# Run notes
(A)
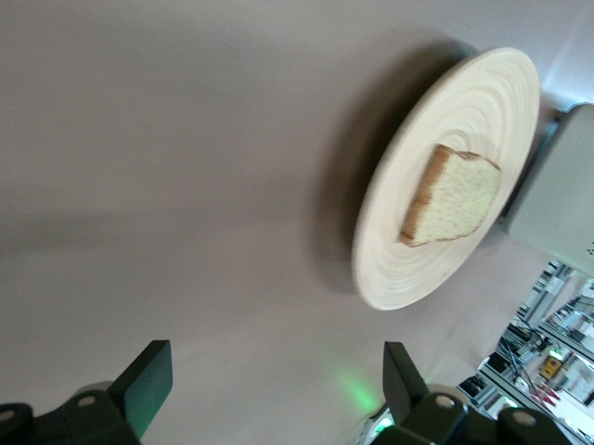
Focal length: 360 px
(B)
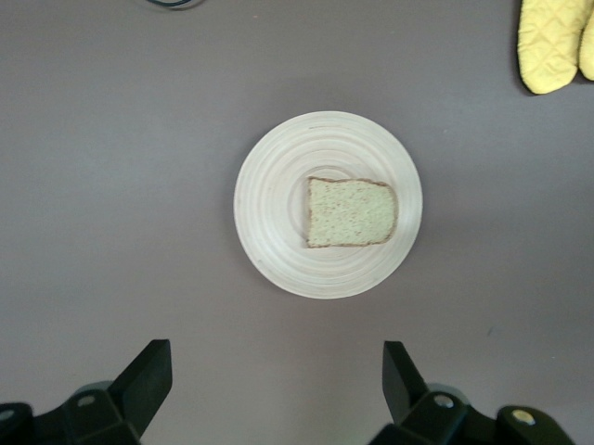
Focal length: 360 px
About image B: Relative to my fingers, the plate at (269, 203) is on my left.
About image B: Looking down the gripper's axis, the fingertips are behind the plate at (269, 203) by 44 centimetres.
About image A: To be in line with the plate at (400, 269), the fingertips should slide 12 centimetres right.
